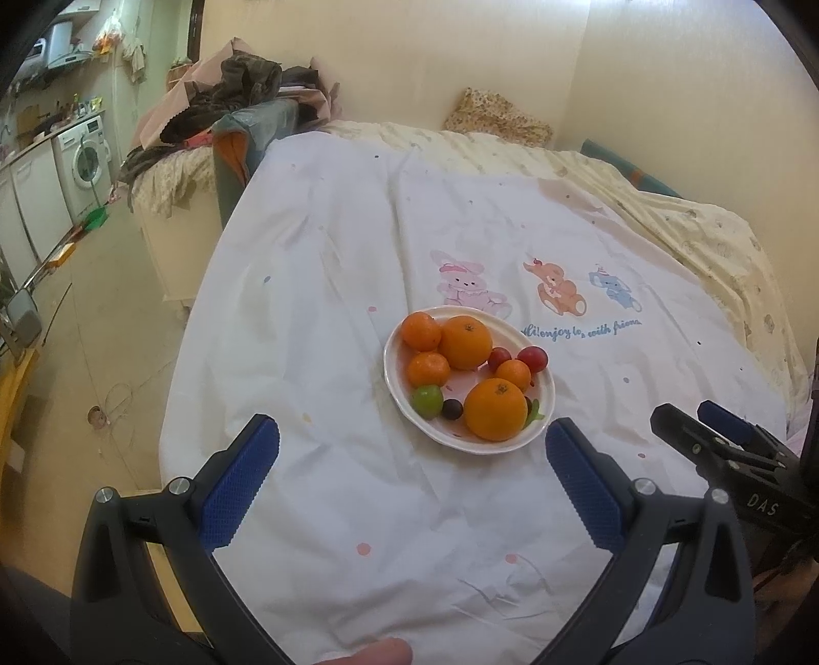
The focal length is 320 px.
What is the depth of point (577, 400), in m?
0.341
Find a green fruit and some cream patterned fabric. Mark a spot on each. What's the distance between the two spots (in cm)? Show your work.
Green fruit: at (428, 398), depth ≈ 29.5 cm
Cream patterned fabric: at (655, 218), depth ≈ 74.6 cm
Offset in the image plane ≈ 88.0 cm
Depth offset = 74.6 - 29.5 = 45.1 cm
Total distance = √(offset in the image plane² + depth offset²) = √(88.0² + 45.1²) = 98.9 cm
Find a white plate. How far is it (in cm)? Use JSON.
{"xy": [448, 433], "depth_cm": 28.9}
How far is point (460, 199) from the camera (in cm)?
66.9
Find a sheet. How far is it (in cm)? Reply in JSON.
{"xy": [371, 532], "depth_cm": 20.5}
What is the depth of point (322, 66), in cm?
100.5
